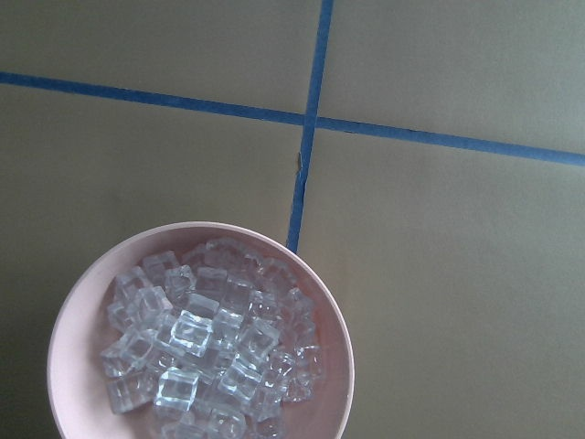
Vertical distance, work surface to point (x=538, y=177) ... 0.0 inches
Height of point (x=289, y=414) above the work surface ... 1.5 inches
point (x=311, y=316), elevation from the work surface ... 1.7 inches
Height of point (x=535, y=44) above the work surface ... 0.0 inches
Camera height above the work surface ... 14.8 inches
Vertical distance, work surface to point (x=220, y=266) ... 1.9 inches
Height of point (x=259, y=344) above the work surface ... 2.5 inches
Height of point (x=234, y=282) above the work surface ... 2.0 inches
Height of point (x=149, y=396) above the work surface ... 1.9 inches
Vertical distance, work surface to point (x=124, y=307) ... 2.3 inches
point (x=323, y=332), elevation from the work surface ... 1.9 inches
